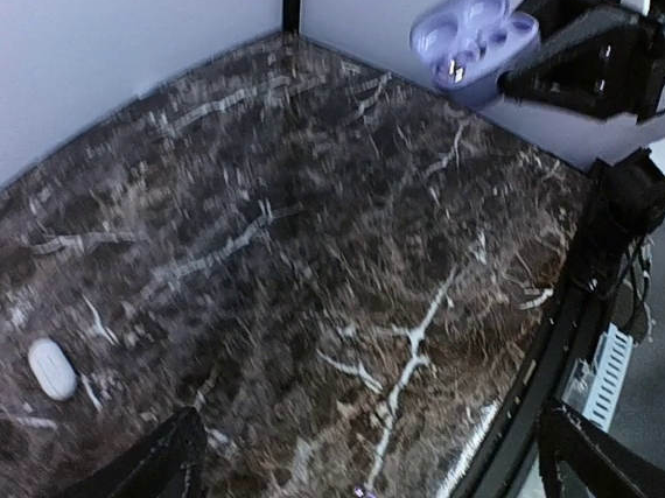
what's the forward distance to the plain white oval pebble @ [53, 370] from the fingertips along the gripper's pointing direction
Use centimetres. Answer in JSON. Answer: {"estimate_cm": 13.9}
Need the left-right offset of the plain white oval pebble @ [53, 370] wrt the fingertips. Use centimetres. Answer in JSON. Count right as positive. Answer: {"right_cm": -30.4}
